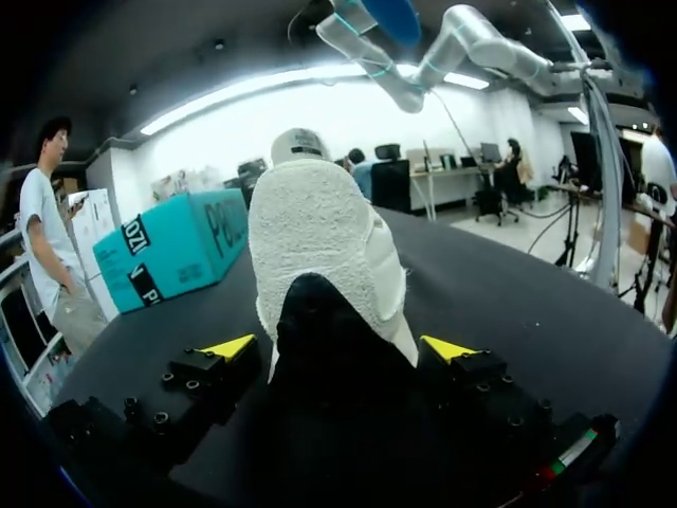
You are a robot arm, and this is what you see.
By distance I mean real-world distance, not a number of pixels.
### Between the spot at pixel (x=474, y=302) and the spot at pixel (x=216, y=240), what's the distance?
About 0.4 m

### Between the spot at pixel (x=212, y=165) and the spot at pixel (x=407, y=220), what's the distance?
About 3.2 m

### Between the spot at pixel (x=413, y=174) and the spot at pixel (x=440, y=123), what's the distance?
About 1.4 m

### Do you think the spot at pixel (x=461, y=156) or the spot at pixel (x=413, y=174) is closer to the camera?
The spot at pixel (x=413, y=174)

